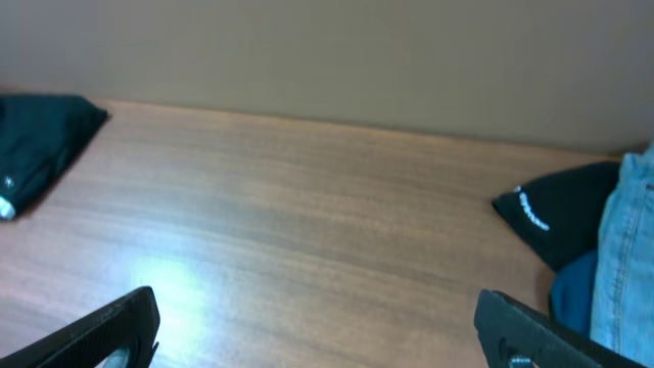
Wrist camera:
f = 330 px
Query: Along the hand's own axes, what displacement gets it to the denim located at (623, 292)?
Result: Measured from the fingertips in the gripper frame, the denim located at (623, 292) lies 27.9 centimeters right, 14.9 centimeters down and 16.7 centimeters forward.
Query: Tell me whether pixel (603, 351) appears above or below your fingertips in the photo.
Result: Pixel (603, 351) appears below the fingertips in the photo.
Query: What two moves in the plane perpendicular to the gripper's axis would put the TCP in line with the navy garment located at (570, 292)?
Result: The gripper should go 24.2 centimeters right and 16.2 centimeters down.
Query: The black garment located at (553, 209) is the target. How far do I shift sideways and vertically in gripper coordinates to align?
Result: You'd move 27.0 centimeters right and 11.9 centimeters down.
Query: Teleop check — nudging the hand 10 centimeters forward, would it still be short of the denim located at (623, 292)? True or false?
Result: True
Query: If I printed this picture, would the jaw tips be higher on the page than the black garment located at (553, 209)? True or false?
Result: False.
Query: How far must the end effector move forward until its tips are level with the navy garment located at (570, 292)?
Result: About 17.9 centimeters, forward only.
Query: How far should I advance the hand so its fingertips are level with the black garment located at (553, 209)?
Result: Looks like 27.2 centimeters.
